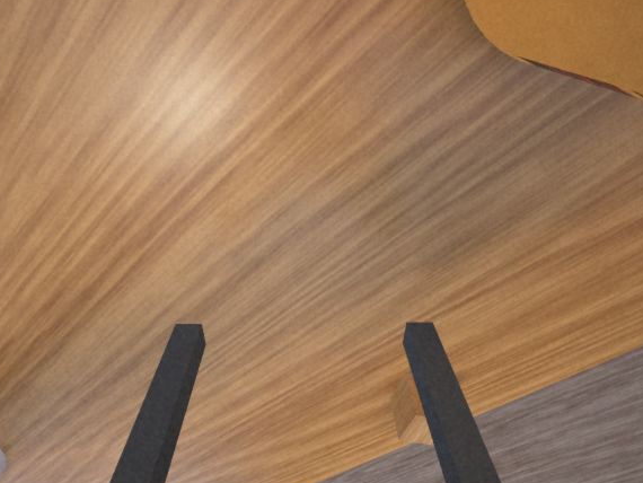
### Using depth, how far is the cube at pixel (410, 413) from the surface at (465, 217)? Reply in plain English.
I'd say 4.1 in.

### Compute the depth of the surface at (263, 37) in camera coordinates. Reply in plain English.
4.2 in.

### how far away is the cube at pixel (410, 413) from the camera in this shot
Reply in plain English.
Approximately 7.3 in.

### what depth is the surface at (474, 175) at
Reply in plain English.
Roughly 5.3 in from the viewpoint.

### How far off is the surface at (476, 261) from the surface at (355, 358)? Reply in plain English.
~3.1 in

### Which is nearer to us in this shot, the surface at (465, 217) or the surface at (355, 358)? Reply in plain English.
The surface at (465, 217) is in front.

